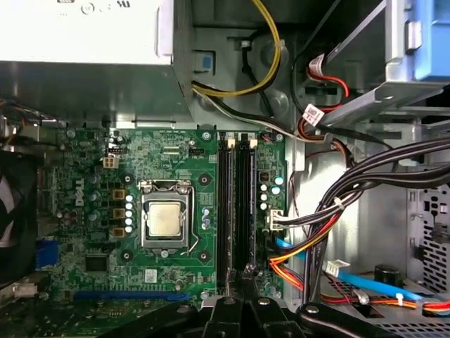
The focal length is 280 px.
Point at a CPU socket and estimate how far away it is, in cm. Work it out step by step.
Location: (167, 200)
Opposite edges: (165, 180), (165, 248)
Apparent span = 248 - 180 = 68 px
Physical span ≈ 6.6 cm
Depth = focal length · physical span / apparent span = 280 · 6.6 / 68 = 27.2 cm
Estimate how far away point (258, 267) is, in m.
0.270
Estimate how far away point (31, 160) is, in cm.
21.2
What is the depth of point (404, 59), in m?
0.137
